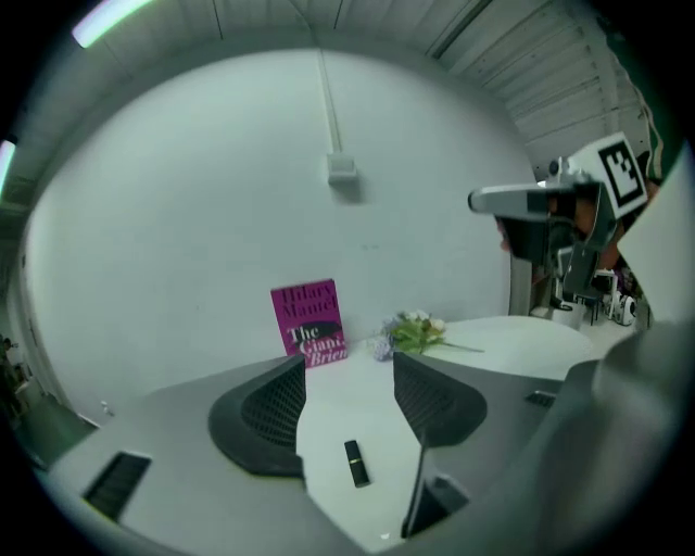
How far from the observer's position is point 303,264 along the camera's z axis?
47.2 cm

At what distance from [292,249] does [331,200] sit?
0.19 metres

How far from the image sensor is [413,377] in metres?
0.07

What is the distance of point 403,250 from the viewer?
0.55m

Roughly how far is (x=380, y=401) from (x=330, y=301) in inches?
10.14

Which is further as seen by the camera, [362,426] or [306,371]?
[306,371]

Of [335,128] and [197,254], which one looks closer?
[197,254]

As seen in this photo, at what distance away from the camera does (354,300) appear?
0.52 meters

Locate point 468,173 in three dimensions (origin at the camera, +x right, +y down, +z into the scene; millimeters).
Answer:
(582, -504, 611)

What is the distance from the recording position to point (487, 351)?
1.089 feet

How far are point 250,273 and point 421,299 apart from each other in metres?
0.59

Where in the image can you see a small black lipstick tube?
(355,464)

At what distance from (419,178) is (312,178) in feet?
1.32

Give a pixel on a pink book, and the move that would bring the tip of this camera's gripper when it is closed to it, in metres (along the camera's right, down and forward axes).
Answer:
(308, 320), offset (-0.110, 0.060, 0.293)

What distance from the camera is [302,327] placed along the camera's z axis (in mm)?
398

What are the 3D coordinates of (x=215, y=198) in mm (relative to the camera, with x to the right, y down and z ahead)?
(-405, -239, 387)

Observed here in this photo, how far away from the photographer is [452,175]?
1.917 feet

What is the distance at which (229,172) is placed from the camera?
38.9cm
